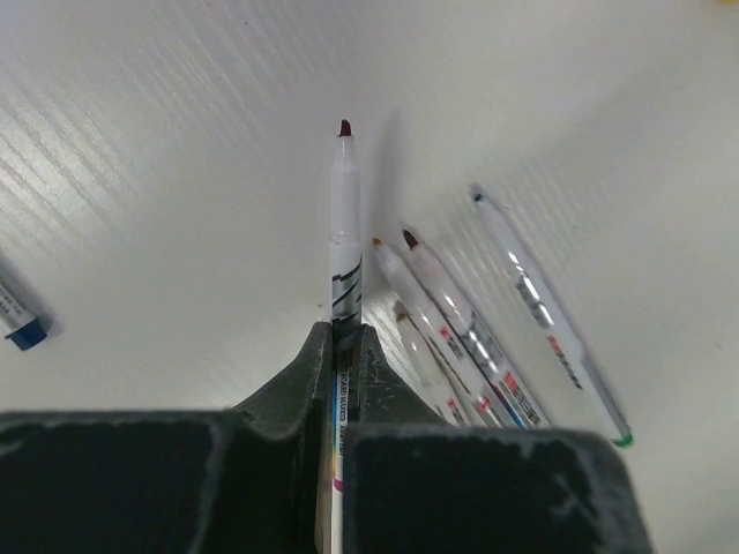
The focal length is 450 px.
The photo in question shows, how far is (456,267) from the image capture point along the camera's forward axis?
162 mm

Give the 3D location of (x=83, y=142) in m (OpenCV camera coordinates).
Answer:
(-0.087, -0.042, 0.136)

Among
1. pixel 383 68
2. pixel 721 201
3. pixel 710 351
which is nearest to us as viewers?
pixel 383 68

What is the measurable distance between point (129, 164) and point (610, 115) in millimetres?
156

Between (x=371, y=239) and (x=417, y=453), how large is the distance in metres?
0.125

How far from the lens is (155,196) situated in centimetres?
14.4

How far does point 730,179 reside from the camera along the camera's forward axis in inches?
6.30

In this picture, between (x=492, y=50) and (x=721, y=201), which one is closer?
(x=492, y=50)

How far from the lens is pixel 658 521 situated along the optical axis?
0.220 m

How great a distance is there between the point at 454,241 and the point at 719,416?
0.500 ft

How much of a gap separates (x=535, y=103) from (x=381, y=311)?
0.283ft

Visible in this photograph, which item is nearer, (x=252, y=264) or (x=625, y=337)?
(x=252, y=264)

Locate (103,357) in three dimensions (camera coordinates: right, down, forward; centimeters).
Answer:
(-9.5, 2.8, 16.1)

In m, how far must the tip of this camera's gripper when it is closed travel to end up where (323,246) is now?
0.035

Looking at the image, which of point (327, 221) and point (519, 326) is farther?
point (519, 326)

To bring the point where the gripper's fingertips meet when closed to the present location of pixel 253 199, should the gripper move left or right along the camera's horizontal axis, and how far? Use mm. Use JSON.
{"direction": "left", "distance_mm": 39}

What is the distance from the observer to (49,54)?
12.7cm

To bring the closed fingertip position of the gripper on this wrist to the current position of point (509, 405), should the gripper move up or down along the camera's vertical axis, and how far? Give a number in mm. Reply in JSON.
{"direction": "down", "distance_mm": 31}

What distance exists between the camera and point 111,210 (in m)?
0.144

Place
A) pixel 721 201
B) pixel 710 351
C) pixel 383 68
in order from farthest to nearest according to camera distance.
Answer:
pixel 710 351
pixel 721 201
pixel 383 68

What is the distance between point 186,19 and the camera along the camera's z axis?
12.7 centimetres

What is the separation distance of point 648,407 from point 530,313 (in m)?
0.078

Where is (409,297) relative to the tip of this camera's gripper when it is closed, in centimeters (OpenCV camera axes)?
(1.3, -1.3, 1.1)

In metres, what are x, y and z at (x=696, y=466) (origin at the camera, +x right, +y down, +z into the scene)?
(0.154, 0.088, 0.210)

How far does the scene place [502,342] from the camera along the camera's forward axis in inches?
6.89

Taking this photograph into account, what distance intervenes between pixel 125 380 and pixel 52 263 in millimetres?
48

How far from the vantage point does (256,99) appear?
5.38 inches
